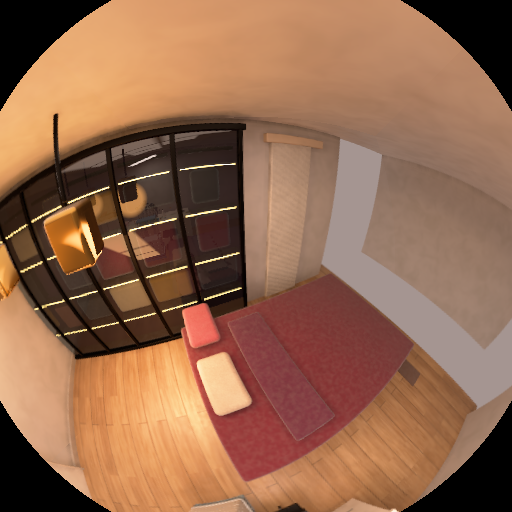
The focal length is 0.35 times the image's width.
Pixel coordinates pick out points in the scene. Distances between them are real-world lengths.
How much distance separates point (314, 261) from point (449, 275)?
3312 mm

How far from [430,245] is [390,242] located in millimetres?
1126

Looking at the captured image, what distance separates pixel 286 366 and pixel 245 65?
2.132 metres

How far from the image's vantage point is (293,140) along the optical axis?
6.129ft

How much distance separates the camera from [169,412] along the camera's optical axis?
4.470 ft

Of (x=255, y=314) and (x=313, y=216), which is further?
(x=313, y=216)

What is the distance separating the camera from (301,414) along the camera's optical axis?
101.7 cm

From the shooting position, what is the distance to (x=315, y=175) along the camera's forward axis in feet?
7.857

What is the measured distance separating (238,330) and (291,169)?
2.076 metres

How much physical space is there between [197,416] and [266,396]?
1.020m

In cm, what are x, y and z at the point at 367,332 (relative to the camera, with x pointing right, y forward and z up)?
(135.3, 171.6, -92.8)

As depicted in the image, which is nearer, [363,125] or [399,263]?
[363,125]

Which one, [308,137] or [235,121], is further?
[308,137]

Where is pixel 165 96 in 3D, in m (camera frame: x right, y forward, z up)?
(-0.534, 0.643, 0.942)

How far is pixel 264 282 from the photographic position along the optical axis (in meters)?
3.011

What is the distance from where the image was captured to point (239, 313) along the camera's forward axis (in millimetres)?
2070

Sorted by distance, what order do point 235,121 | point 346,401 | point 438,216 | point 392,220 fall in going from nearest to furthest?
point 346,401
point 235,121
point 438,216
point 392,220

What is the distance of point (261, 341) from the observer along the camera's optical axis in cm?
168.7

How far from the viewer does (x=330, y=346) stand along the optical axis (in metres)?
1.632

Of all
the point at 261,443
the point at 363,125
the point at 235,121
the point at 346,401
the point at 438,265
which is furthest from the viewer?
the point at 438,265

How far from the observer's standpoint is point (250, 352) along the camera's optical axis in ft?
5.170

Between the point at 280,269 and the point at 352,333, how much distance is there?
156.8 centimetres

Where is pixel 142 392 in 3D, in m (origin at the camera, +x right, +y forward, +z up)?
(-1.501, 1.502, -1.806)
